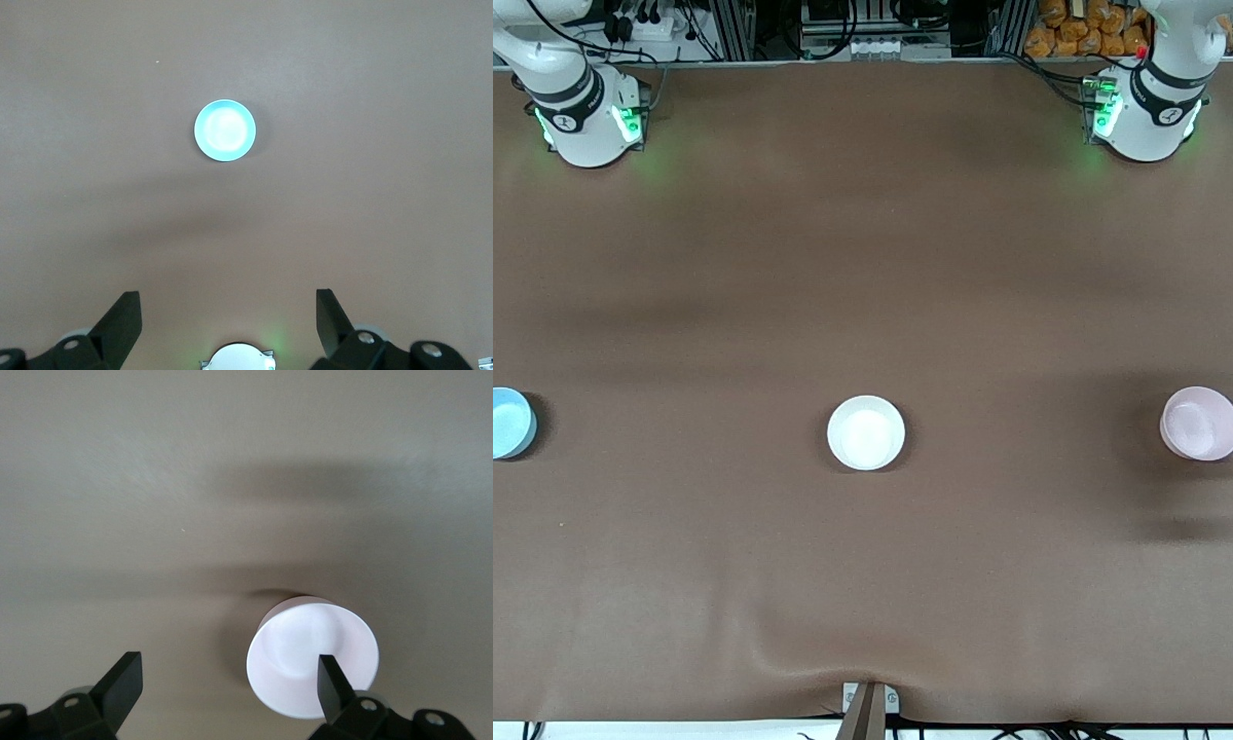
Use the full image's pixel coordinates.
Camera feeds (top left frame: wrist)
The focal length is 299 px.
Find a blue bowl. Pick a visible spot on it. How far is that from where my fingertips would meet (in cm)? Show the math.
Where the fingertips would meet: at (228, 294), depth ≈ 16.4 cm
Blue bowl: at (224, 130), depth ≈ 61.8 cm
Ahead = object depth − fingertip depth = 61.8 − 16.4 = 45.4 cm
Right of the fingertips ≈ -4.0 cm
Down from the fingertips ≈ -17.5 cm
Distance = √(ahead² + right² + down²) = √(45.4² + (-4.0)² + (-17.5)²) = 48.8 cm
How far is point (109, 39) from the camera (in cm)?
57.8
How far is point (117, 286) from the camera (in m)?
0.697
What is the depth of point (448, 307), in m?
0.751
